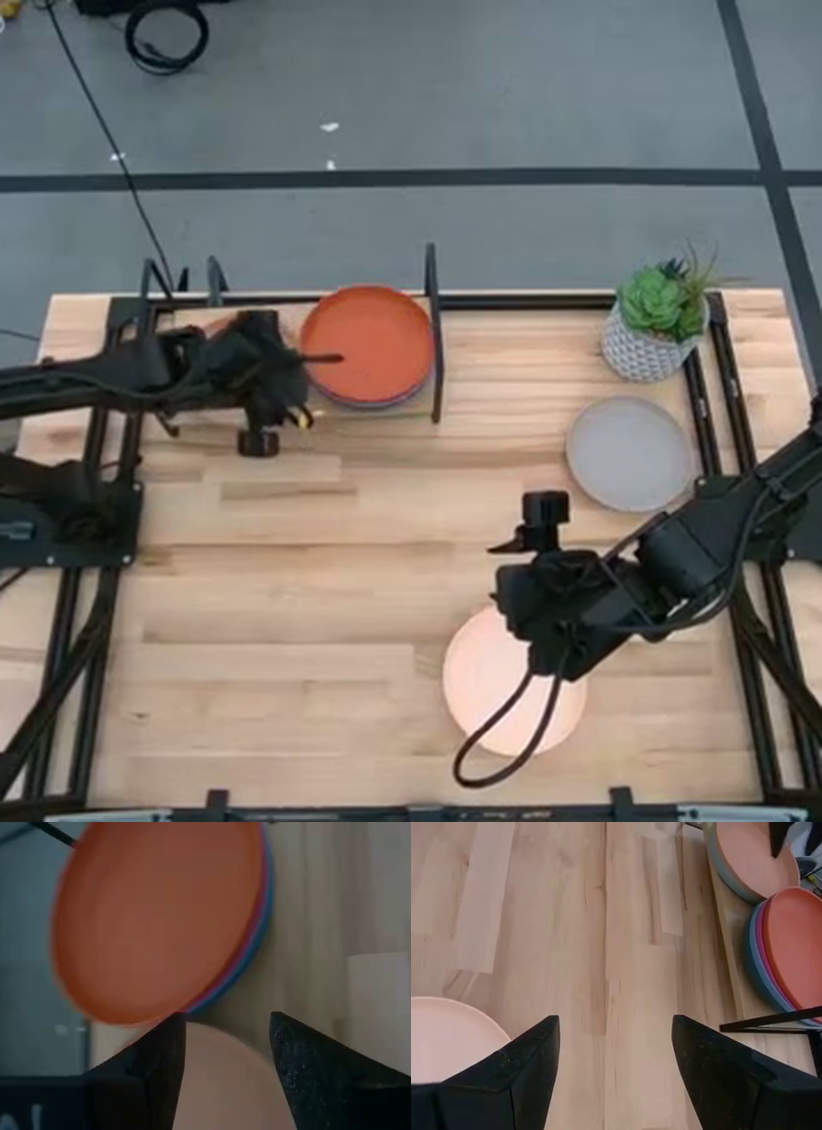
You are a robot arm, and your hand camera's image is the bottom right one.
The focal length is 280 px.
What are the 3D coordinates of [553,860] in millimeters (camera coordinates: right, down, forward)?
(-89, -163, 385)

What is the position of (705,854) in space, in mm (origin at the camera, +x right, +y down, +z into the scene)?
(170, -234, 546)

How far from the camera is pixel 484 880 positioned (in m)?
0.330

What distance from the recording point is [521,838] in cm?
37.3

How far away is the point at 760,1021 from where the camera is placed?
1.203ft

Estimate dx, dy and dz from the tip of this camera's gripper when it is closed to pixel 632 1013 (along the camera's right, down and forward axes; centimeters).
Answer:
(1.9, 3.1, 25.8)

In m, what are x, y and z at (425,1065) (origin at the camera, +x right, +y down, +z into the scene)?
(-0.182, 0.085, 0.247)

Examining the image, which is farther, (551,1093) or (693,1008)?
(693,1008)

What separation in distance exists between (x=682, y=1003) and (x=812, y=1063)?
0.271 metres

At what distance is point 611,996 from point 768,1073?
300 mm

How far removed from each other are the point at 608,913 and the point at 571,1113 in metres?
0.264

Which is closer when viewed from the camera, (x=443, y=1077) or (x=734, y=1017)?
(x=443, y=1077)

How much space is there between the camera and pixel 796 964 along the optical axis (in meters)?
0.426

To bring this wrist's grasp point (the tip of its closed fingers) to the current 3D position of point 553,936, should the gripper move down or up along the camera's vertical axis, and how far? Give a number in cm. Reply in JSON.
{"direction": "up", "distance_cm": 6.9}

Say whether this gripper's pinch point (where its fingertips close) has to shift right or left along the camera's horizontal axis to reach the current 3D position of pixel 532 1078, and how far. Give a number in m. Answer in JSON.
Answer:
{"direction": "left", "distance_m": 0.023}

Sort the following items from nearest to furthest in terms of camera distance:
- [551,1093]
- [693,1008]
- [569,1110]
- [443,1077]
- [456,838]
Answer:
[551,1093], [443,1077], [569,1110], [456,838], [693,1008]

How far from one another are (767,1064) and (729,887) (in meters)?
0.452

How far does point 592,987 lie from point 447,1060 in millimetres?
178

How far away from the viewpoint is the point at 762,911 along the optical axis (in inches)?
15.61

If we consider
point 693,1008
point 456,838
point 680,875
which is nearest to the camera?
point 456,838

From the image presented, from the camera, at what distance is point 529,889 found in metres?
0.355

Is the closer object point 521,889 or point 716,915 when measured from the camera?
point 521,889

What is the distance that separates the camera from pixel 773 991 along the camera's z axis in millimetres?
373

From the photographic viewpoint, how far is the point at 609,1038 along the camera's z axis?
34.1 centimetres

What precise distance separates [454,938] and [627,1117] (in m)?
0.284

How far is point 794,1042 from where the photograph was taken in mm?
490

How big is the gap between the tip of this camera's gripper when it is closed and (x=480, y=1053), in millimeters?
222
